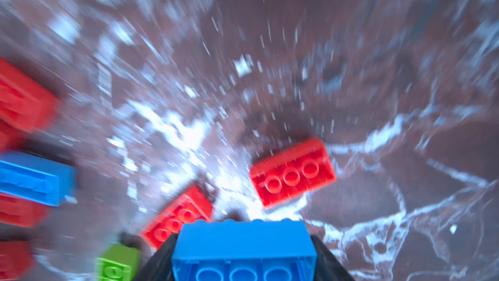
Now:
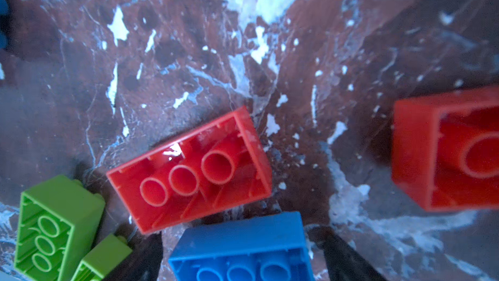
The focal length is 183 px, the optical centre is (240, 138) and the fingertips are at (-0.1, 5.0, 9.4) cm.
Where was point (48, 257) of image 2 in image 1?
out of view
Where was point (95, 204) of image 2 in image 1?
[135, 253]
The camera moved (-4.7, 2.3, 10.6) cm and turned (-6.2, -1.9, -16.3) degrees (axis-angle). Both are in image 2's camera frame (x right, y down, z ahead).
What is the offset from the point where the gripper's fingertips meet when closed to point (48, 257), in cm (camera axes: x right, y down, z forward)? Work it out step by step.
Same point in image 1: out of view, so can't triangulate
Depth ~ 10.9 cm
Right of the camera ~ -11.5 cm
Down from the camera ~ 6.7 cm
From the fingertips = (right, down, depth) - fingertips = (-11.5, 6.7, 10.9) - (-0.1, 5.0, 9.4) = (-11.4, 1.7, 1.5) cm
If I closed now, would that point be between the fingertips? no
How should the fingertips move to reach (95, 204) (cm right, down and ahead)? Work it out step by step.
Same point in image 1: (135, 253)
Lens distortion: small, but non-square pixels can throw off triangulation
Depth ~ 10.7 cm
Right of the camera ~ -8.5 cm
Down from the camera ~ 3.6 cm
From the fingertips = (right, down, depth) - fingertips = (-8.5, 3.6, 10.7) - (-0.1, 5.0, 9.4) = (-8.4, -1.4, 1.3) cm
If I closed now, would that point be between the fingertips? no
